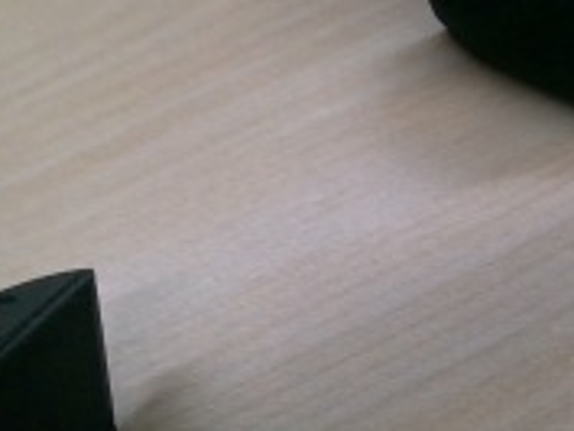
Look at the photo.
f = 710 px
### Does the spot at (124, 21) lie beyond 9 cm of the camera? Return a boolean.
True

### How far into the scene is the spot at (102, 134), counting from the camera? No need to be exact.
Approximately 14 cm

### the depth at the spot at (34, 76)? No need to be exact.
Approximately 15 cm

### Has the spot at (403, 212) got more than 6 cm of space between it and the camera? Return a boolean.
True

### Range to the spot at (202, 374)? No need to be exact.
Approximately 11 cm

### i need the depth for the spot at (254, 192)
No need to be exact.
Approximately 12 cm

